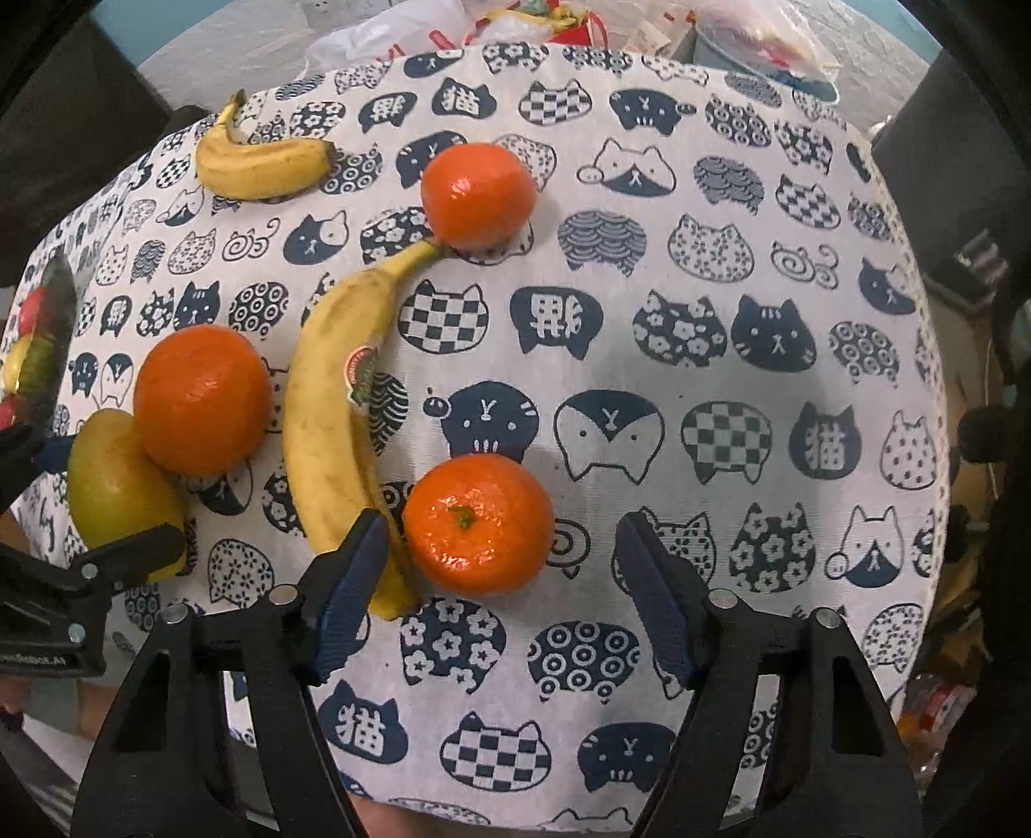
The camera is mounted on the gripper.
Prompt: Going by the picture, should the banana be shifted left or right to make it more off-centre?
a. left b. right
Response: a.

Prompt: If the camera pans steadily, which direction, left or right, keeps the banana in view the longest?
a. left b. right
Response: a.

